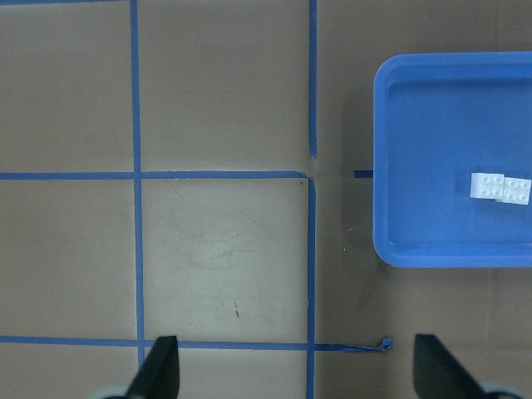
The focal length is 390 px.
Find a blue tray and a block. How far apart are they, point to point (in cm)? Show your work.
Blue tray: at (453, 112), depth: about 50.6 cm
Block: at (486, 184), depth: about 49.0 cm
Gap across the image: about 10.2 cm
Depth gap = 50.6 - 49.0 = 1.6 cm
Distance = sqrt(gap across the image^2 + depth gap^2) = sqrt(10.2^2 + 1.6^2) = 10.3 cm
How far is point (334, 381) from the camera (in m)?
0.540
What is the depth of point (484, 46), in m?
0.501
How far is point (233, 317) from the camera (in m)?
0.543
